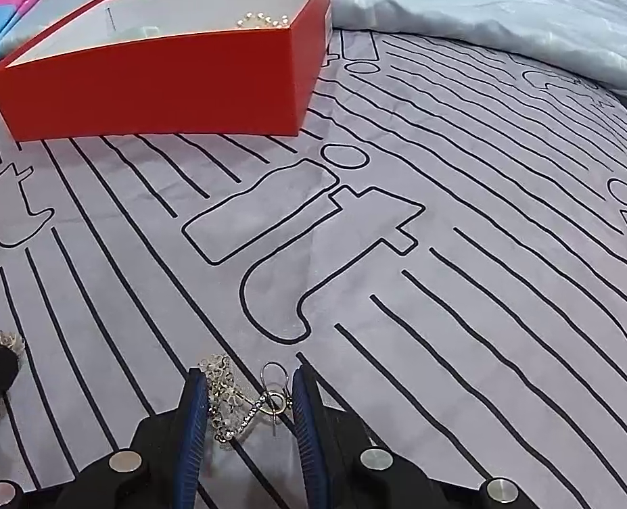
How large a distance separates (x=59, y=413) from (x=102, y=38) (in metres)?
0.37

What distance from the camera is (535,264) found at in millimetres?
172

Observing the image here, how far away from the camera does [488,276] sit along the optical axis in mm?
169

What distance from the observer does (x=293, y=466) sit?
124 millimetres

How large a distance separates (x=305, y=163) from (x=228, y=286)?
3.27 inches

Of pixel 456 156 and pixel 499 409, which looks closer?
pixel 499 409

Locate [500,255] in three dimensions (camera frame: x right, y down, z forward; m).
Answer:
(0.085, -0.001, 0.176)

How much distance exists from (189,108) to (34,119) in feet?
0.42

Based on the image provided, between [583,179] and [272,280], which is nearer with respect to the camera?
[272,280]

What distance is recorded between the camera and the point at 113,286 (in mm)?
170

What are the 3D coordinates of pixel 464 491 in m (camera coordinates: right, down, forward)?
(0.033, 0.048, 0.073)

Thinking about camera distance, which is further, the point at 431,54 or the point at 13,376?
the point at 431,54

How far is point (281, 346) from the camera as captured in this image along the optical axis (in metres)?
0.15

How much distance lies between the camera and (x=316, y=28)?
0.26m

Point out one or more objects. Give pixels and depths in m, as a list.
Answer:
- light blue quilt [486, 1]: 0.350 m

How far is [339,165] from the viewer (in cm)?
21.5

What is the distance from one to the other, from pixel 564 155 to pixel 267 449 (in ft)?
0.78

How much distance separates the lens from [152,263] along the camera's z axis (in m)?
0.18
